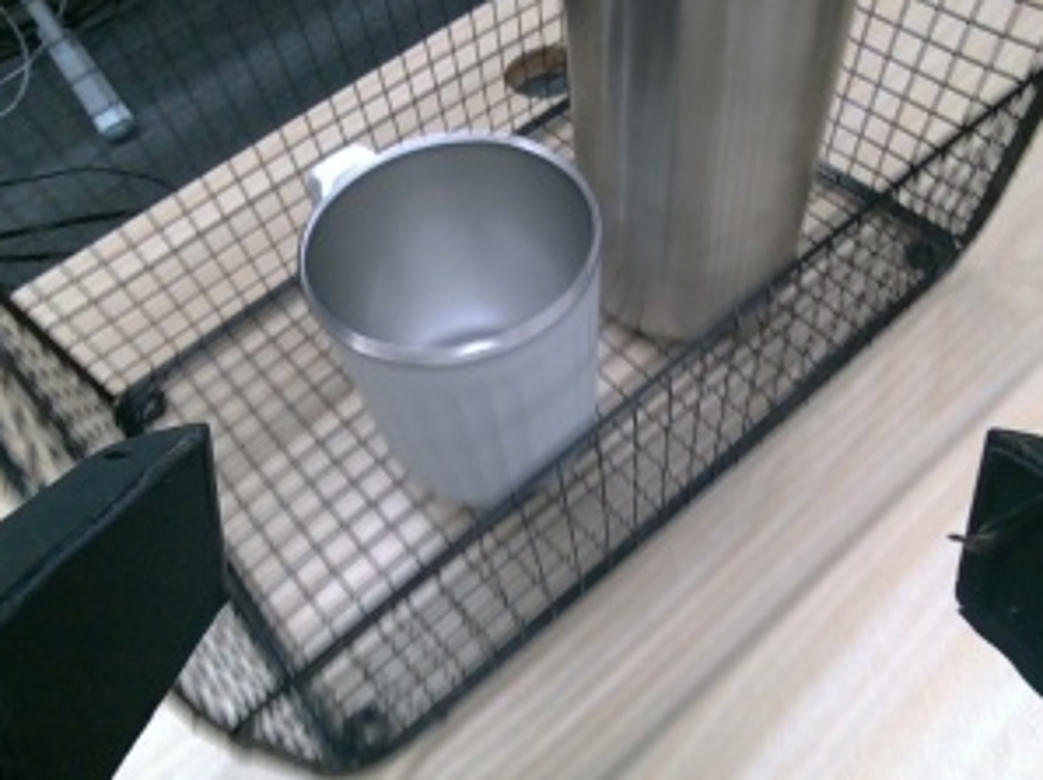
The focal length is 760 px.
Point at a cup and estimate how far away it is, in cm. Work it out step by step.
Position in the image: (453, 229)
Endpoints: (451, 134), (451, 498)
Size in pixels = 498 - 134 = 364 px
Actual size: about 12.0 cm
Depth = focal length * actual size / size in pixels = 760 * 12.0 / 364 = 25.1 cm
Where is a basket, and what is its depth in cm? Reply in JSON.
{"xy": [138, 323], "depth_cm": 37.1}
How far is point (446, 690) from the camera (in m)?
0.26
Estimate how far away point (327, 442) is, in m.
0.32
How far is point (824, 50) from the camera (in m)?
0.22
